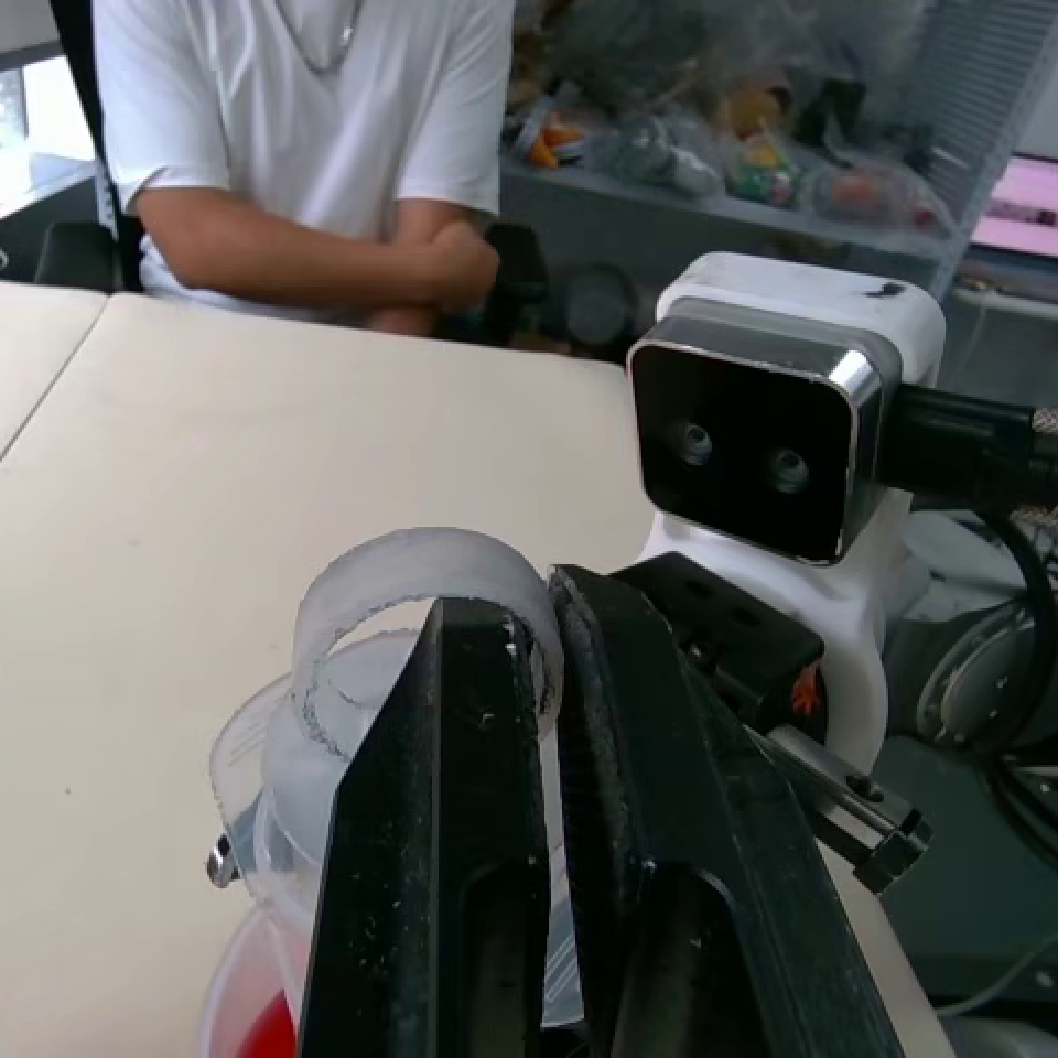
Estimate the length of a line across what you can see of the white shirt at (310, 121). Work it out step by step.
True size ≈ 38.4 cm
Edge pixels: (104, 121), (501, 121)
Size in the image = 501 - 104 = 397 px
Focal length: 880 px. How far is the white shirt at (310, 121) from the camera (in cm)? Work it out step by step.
Depth = focal length · true size / size in the image = 880 · 38.4 / 397 = 85.1 cm
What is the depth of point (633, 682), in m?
0.075
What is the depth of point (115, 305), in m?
0.617
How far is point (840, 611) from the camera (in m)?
0.162
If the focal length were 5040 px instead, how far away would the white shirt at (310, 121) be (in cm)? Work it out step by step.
Depth = focal length · true size / size in the image = 5040 · 38.4 / 397 = 487.5 cm
